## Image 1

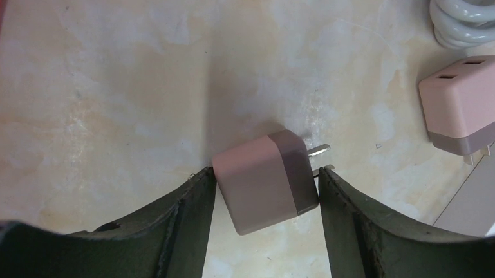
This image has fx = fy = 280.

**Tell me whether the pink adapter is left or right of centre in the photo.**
right

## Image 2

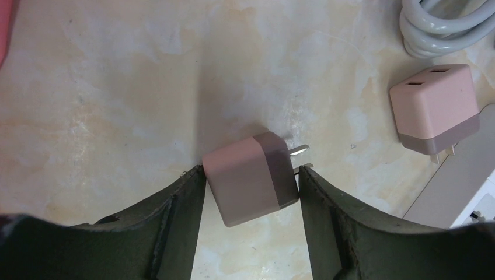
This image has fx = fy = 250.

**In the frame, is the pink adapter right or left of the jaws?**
right

